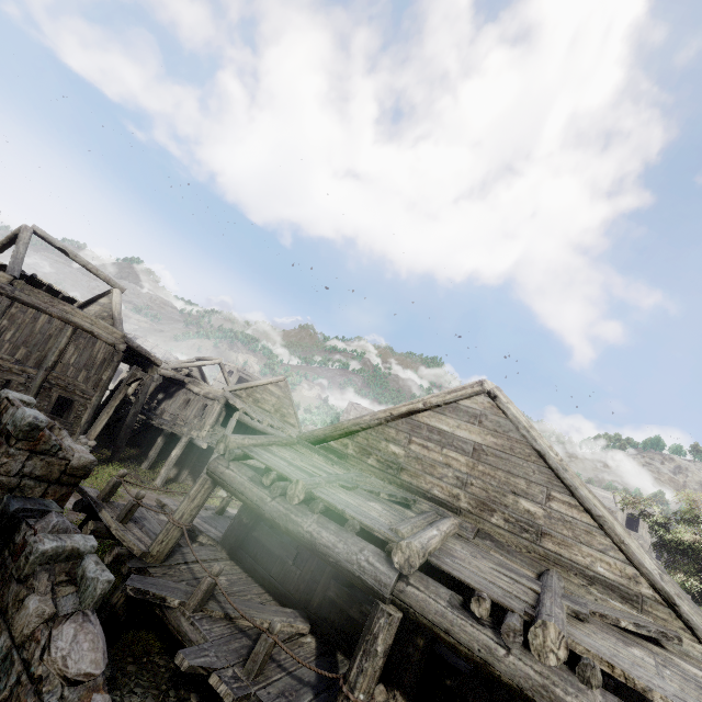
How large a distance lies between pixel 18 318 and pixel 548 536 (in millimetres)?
19532

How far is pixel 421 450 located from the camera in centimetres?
823

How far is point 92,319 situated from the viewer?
650 inches

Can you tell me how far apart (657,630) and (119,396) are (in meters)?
18.4

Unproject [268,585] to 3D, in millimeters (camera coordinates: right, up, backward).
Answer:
(-1843, -5212, -7812)

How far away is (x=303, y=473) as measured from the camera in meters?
7.26

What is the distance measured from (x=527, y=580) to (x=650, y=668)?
4.98 feet

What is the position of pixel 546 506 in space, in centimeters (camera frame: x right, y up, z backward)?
(373, -296, -668)

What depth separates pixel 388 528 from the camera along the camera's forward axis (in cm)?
578

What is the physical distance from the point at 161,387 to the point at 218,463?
2334 centimetres

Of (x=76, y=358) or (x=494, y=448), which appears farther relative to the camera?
(x=76, y=358)

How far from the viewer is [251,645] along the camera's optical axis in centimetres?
576

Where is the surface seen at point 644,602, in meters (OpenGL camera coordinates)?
(4.66, -4.00, -5.58)

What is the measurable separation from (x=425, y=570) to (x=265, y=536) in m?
3.88

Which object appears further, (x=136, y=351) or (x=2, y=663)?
(x=136, y=351)

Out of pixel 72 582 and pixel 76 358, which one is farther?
pixel 76 358

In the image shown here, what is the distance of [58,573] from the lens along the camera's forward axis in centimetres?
489

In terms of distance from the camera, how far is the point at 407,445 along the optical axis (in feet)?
27.7

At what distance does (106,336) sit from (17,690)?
1587cm

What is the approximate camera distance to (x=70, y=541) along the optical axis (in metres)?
5.11

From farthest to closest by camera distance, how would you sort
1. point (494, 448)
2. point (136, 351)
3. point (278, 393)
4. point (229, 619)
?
point (278, 393), point (136, 351), point (494, 448), point (229, 619)

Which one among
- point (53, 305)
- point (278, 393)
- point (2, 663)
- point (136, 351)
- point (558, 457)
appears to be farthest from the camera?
point (278, 393)

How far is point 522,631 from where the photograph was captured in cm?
432
